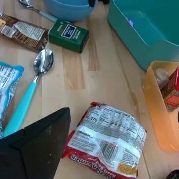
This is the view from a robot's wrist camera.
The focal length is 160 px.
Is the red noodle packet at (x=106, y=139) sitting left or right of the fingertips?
Left

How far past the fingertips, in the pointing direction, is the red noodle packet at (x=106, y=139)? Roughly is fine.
12 centimeters

